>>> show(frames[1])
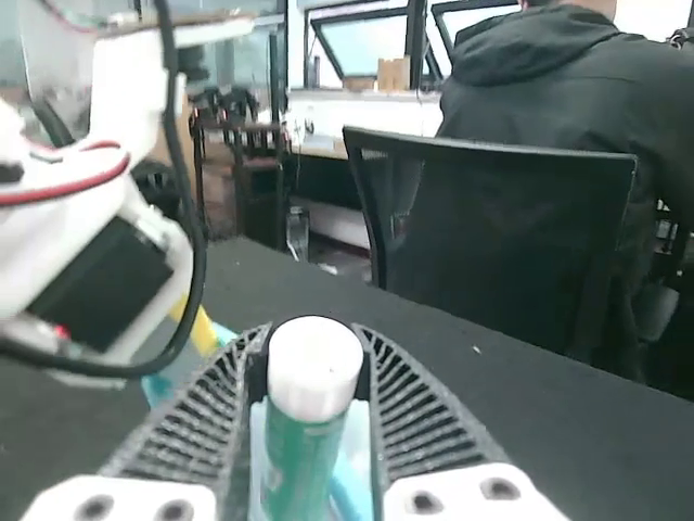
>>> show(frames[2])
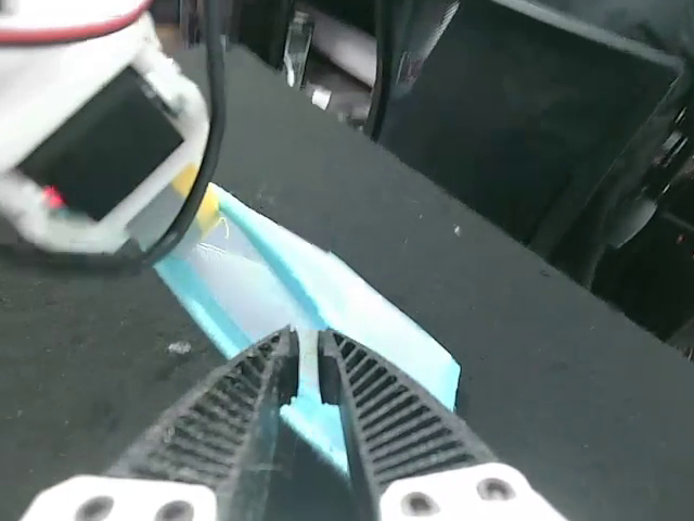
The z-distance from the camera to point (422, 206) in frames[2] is 44.1 centimeters.
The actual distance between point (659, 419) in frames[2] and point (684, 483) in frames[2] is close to 4.3 centimeters.
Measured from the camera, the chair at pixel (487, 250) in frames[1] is 67.8 centimeters away.
